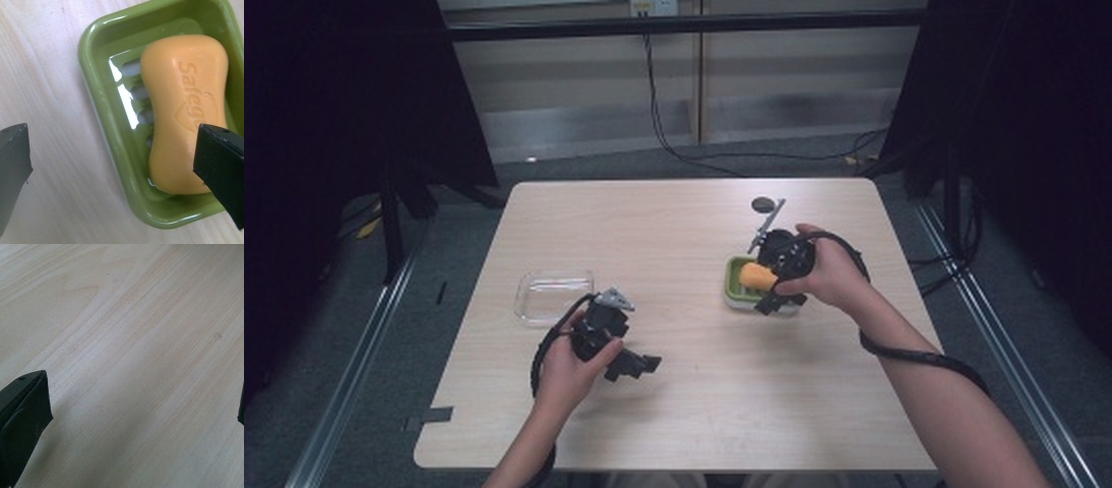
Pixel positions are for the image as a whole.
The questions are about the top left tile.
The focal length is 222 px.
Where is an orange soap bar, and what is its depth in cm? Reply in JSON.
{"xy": [184, 107], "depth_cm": 12.0}
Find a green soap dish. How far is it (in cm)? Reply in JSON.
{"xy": [102, 97], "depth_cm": 12.5}
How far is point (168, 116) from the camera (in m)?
0.124
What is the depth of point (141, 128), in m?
0.152
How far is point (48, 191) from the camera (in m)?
0.161
